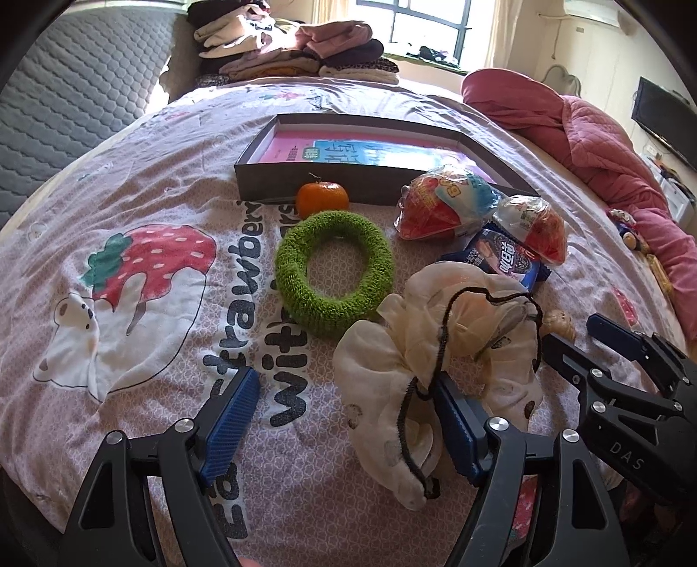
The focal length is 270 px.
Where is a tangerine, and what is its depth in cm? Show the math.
Position in the image: (323, 197)
Edges: (295, 198), (344, 188)
Apparent size = √((344 - 295)² + (198 - 188)²) = 50 px
True size ≈ 3.5 cm
Depth = focal length × true size / apparent size = 270 × 3.5 / 50 = 18.9 cm
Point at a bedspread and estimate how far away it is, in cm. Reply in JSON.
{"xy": [148, 271], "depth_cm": 14.5}
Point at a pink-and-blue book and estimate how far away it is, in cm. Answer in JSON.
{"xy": [349, 153], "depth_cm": 29.0}
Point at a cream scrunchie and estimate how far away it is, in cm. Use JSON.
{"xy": [436, 349], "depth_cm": 9.2}
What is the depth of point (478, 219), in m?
0.153
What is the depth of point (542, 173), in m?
0.383
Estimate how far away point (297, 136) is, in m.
0.330
